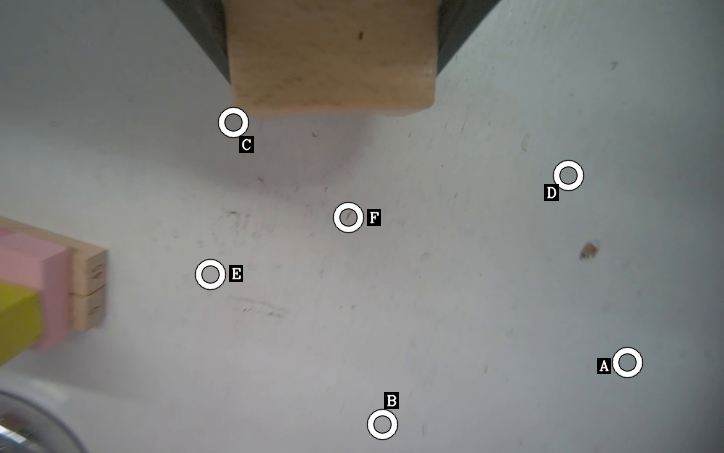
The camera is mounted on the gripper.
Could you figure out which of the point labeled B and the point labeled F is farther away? point labeled B
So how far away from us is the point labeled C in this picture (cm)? 13.1
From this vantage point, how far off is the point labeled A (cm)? 17.0
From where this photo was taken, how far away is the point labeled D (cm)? 13.5
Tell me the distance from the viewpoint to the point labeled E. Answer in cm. 15.7
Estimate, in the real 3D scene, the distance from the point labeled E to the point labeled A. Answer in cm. 28.1
